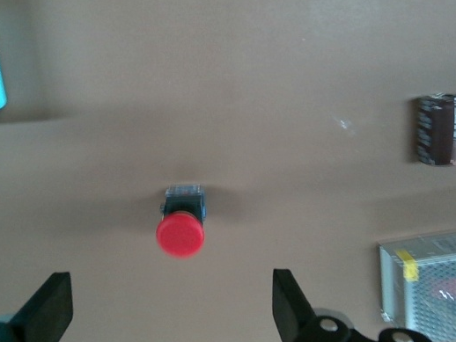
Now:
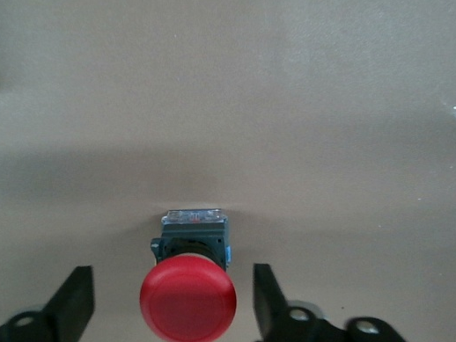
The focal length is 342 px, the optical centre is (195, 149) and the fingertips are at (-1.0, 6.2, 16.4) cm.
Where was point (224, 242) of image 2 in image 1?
[201, 206]
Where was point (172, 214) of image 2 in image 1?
[171, 189]
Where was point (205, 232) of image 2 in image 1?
[190, 201]
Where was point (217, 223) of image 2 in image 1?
[198, 196]
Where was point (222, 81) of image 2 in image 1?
[199, 106]
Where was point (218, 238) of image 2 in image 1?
[197, 205]
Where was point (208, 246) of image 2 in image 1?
[191, 210]
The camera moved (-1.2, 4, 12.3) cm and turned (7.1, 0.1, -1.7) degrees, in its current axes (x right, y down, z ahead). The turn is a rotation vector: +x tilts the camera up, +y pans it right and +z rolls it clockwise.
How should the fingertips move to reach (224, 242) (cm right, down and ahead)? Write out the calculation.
In image 1: (201, 206)
Lens distortion: small
With the camera's turn undone = (201, 206) rotated by (-7.1, -0.1, 1.7) degrees = (198, 251)
Shift in x = 198 − 224 = -26 px
Pixels from centre = 198 − 195 = 3 px
Depth = (focal length × move right − pixels from centre × move ahead) / shift = (342 × (-1.2) − 3 × 12.3) / (-26) = (-410.4 − 36.9) / (-26) = -447.3 / (-26) = 17.2 cm
Right of the camera = (x − centre x) × depth / focal length = (224 − 195) × 17.2 / 342 = 1.5 cm
Down from the camera = (y − centre y) × depth / focal length = (242 − 149) × 17.2 / 342 = 4.7 cm
From the fingertips = (right, down, depth) − fingertips = (1.5, 4.7, 17.2) − (-1.0, 6.2, 16.4) = (2.5, -1.5, 0.8) cm
Would closing now pinch that exact spot? maybe
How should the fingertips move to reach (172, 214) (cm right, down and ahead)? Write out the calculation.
In image 1: (171, 189)
Lens distortion: small
With the camera's turn undone = (171, 189) rotated by (-7.1, -0.1, 1.7) degrees = (168, 232)
Shift in y = 232 − 214 = 18 px
Pixels from centre = 232 − 149 = 83 px
Depth = (focal length × move down − pixels from centre × move ahead) / shift = (342 × 4 − 83 × 12.3) / 18 = (1368 − 1020.9) / 18 = 347.1 / 18 = 19.3 cm
Right of the camera = (x − centre x) × depth / focal length = (172 − 195) × 19.3 / 342 = -1.3 cm
Down from the camera = (y − centre y) × depth / focal length = (214 − 149) × 19.3 / 342 = 3.7 cm
From the fingertips = (right, down, depth) − fingertips = (-1.3, 3.7, 19.3) − (-1.0, 6.2, 16.4) = (-0.3, -2.5, 2.9) cm
Would closing now pinch that exact spot? no
